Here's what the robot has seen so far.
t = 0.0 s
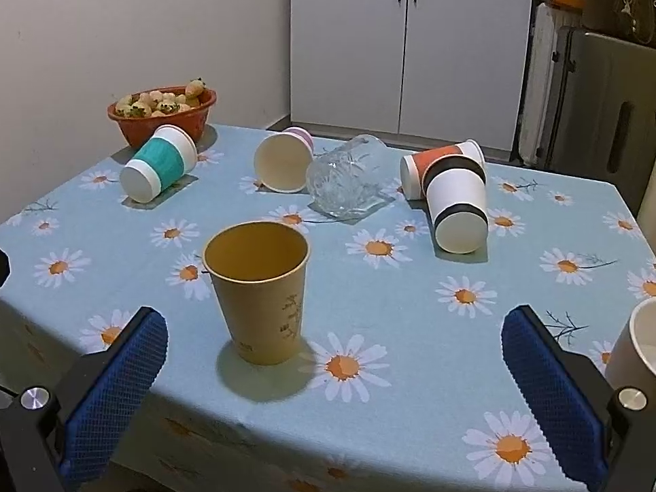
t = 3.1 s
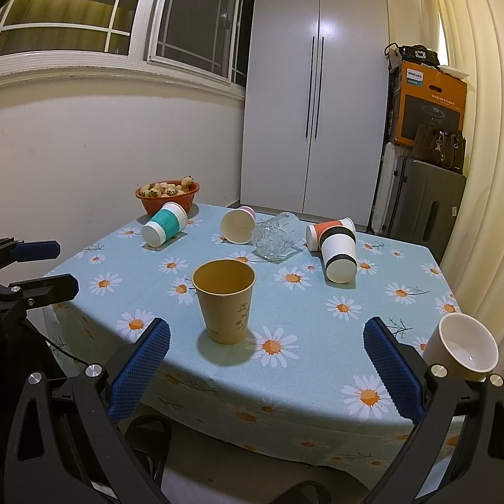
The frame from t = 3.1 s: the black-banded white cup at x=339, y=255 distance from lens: 388 mm
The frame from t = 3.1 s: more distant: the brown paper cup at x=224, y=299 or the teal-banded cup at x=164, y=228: the teal-banded cup
